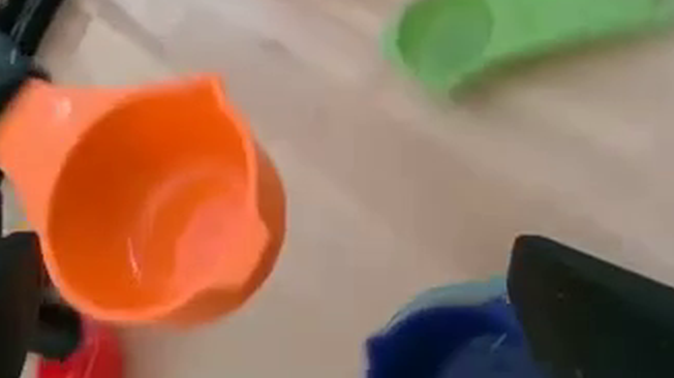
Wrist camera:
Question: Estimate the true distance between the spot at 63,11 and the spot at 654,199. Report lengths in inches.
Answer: approximately 19.0 in

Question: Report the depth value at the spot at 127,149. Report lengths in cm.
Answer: approximately 20.4 cm

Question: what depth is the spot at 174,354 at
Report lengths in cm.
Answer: approximately 41.0 cm

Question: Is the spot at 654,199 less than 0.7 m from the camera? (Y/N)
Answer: Y

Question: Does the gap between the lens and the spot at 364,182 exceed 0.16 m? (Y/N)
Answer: Y

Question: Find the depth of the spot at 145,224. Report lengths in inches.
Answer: approximately 8.1 in

